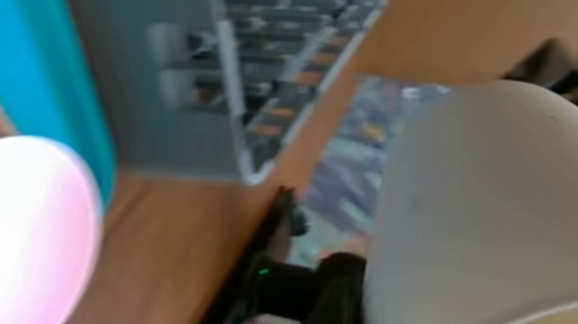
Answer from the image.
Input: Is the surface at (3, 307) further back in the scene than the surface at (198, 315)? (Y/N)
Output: N
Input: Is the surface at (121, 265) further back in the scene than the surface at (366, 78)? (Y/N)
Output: N
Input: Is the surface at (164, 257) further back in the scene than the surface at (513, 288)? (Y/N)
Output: Y
